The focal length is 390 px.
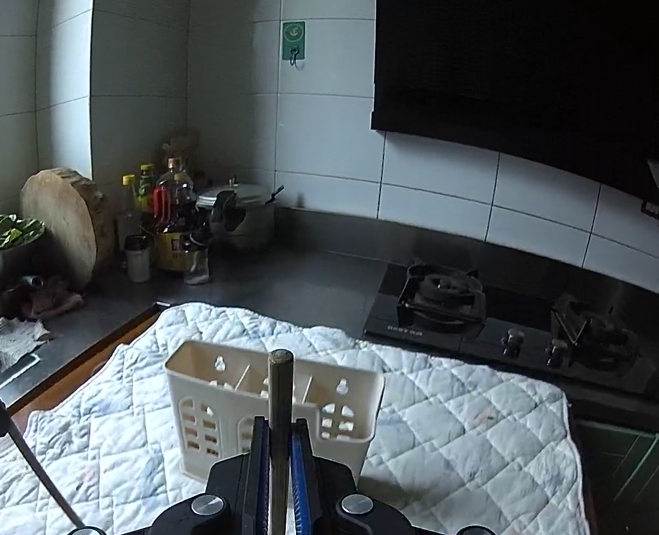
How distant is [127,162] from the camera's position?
95.7 centimetres

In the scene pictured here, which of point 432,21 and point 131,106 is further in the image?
point 131,106

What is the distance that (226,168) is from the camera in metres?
1.217

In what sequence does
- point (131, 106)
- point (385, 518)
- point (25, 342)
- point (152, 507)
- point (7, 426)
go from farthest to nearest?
point (131, 106)
point (25, 342)
point (152, 507)
point (7, 426)
point (385, 518)

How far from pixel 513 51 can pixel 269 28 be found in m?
0.691

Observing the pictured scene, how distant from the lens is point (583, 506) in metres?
0.345

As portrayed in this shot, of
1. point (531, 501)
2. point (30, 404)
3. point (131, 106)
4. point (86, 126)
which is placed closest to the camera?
point (531, 501)

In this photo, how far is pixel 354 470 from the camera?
323 mm

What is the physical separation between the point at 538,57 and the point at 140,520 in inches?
46.68

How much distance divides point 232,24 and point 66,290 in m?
0.930

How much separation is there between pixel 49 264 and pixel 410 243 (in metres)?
0.966

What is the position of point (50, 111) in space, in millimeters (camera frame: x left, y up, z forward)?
(729, 471, 819)

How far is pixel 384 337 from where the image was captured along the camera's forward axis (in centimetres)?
73.6

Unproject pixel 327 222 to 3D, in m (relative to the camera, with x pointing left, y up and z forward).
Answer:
(0.004, 0.132, 1.161)

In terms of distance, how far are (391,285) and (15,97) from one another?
115.3cm

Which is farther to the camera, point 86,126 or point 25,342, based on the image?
point 86,126

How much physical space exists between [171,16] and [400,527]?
1346 millimetres

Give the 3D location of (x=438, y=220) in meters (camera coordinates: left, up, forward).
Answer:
(-0.314, 0.141, 1.101)

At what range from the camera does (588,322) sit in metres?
0.773

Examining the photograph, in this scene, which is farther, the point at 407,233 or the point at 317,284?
the point at 407,233

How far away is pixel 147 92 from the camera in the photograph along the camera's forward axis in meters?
0.978

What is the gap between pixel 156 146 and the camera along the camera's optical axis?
106.5cm

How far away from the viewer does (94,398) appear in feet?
1.458
